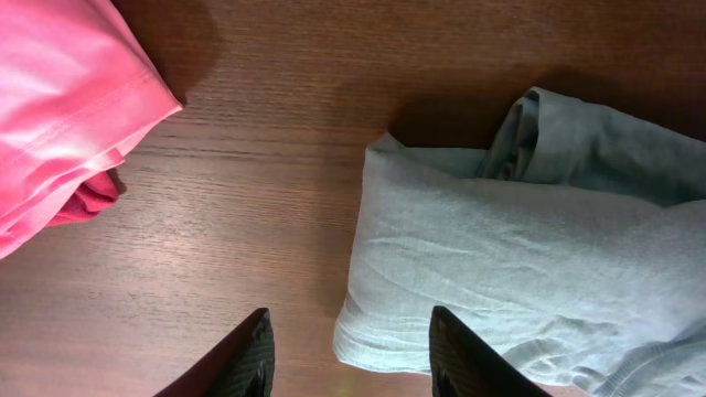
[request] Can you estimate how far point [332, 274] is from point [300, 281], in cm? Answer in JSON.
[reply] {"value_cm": 2.3}
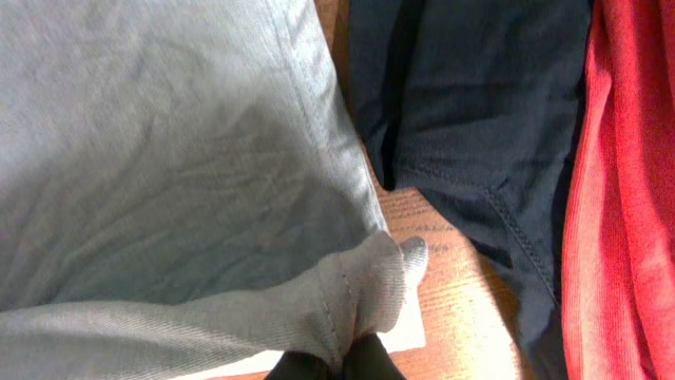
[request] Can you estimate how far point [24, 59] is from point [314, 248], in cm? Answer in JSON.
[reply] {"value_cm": 17.1}
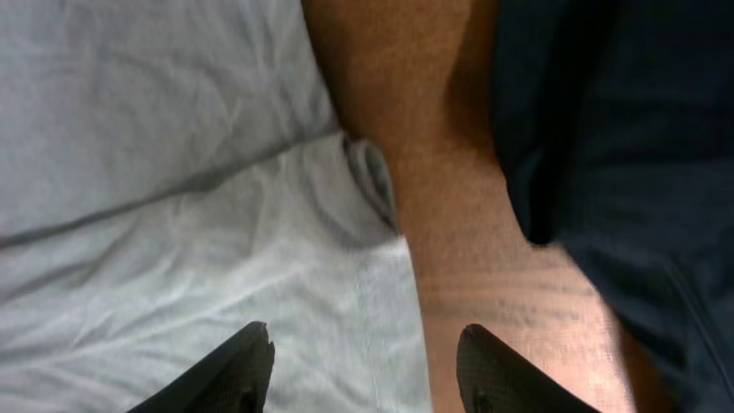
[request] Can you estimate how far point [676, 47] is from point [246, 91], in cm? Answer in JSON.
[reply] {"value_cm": 12.9}
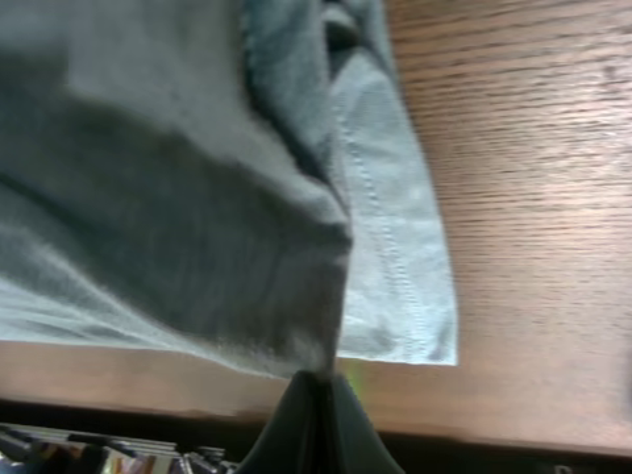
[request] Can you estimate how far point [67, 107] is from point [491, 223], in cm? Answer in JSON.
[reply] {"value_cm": 12.7}
